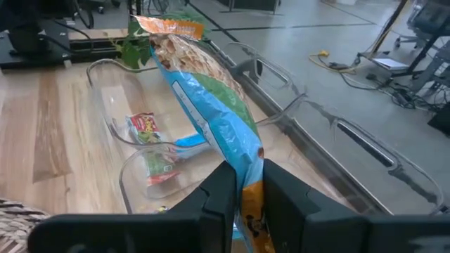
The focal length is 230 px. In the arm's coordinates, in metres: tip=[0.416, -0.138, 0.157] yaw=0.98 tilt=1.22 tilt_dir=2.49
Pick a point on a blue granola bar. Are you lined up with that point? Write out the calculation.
Blue granola bar: at (210, 105)
Spot straight below the gripper: (246, 166)
Error right in the image ~ -0.021 m
Error up in the image ~ 0.009 m
Image right, in the arm's axes = (cos(yaw), sin(yaw)) = (cos(0.98), sin(0.98)) = (0.557, 0.830)
Image up, in the arm's axes = (-sin(yaw), cos(yaw)) = (-0.830, 0.557)
Move = error right * image right + error up * image up = -0.021 * (0.557, 0.830) + 0.009 * (-0.830, 0.557) = (-0.019, -0.012) m
Goal = tip + move = (0.416, -0.138) + (-0.019, -0.012) = (0.397, -0.150) m
Distance to move = sqrt((-0.019)**2 + (-0.012)**2) = 0.022 m
Lined up (within 0.02 m)? 0.022 >= 0.02, so no
